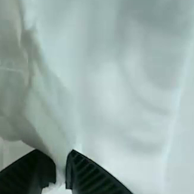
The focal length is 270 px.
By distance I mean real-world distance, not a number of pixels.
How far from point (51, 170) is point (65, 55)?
0.074m

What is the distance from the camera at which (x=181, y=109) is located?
19.7cm

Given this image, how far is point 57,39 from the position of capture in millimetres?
161

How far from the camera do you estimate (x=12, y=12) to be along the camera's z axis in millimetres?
152

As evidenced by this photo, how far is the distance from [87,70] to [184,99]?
0.238 ft

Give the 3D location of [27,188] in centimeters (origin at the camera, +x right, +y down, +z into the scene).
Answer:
(-2.6, 3.4, 9.7)

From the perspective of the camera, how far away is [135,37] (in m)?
0.174

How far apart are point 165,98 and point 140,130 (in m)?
0.028

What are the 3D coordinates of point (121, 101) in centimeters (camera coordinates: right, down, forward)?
(1.7, 0.3, 18.5)

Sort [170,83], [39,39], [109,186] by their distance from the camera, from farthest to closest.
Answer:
1. [170,83]
2. [39,39]
3. [109,186]

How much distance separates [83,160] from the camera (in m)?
0.118

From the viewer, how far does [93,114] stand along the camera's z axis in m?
0.183

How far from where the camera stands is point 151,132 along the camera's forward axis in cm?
19.7

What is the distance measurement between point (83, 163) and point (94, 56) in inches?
3.10

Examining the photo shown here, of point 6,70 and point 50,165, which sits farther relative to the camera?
point 6,70

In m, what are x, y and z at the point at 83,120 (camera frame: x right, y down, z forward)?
(-0.009, 0.016, 0.181)

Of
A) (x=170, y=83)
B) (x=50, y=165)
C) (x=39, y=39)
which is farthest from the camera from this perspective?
(x=170, y=83)

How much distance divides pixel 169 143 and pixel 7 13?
5.60 inches

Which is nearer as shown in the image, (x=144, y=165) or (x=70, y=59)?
(x=70, y=59)

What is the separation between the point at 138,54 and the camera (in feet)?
0.582

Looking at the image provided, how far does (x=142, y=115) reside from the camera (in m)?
0.192

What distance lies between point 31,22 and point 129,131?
0.098m

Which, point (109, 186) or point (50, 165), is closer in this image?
point (109, 186)
